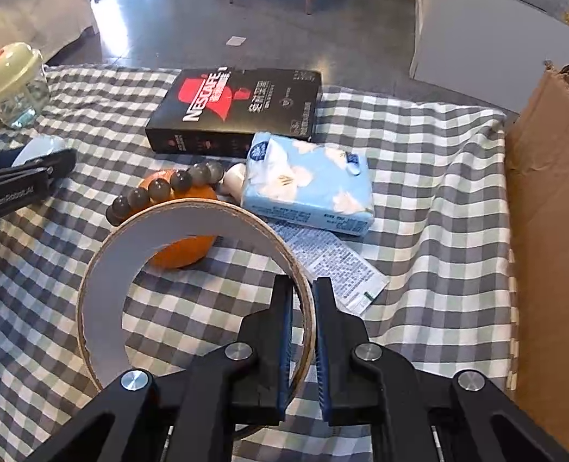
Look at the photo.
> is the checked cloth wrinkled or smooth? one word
Wrinkled
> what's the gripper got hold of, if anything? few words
a pale ring, like a tape roll
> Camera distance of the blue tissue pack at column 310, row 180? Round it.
19 centimetres
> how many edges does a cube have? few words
12 edges
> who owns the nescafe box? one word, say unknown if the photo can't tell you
Unknown
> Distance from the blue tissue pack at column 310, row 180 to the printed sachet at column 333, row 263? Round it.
5 centimetres
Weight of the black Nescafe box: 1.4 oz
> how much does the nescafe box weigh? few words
1.4 oz
